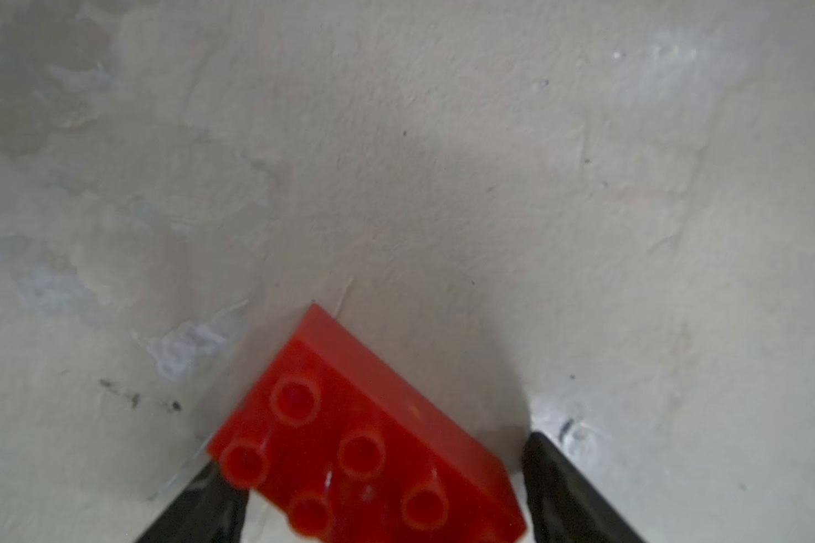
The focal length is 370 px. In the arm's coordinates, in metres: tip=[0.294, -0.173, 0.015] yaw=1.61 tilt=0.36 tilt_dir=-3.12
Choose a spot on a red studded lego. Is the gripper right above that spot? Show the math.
Red studded lego: pixel (383, 481)
Going straight down, the gripper lands at: (383, 451)
Offset right in the image: about 0.000 m
Offset up in the image: about 0.007 m (measured in the arm's xy plane; from this camera angle, the point appears below the landing spot)
Image right, in the arm's axes = (cos(yaw), sin(yaw)) = (cos(1.61), sin(1.61)) = (-0.039, 0.999)
Image up, in the arm's axes = (-sin(yaw), cos(yaw)) = (-0.999, -0.039)
Move = offset right * image right + offset up * image up = 0.000 * (-0.039, 0.999) + 0.007 * (-0.999, -0.039) = (-0.007, 0.000) m
Goal = tip + move = (0.294, -0.173) + (-0.007, 0.000) = (0.287, -0.173) m
Distance to move = sqrt((-0.007)^2 + 0.000^2) = 0.007 m
Lined up (within 0.02 m)? 0.007 < 0.02, so yes
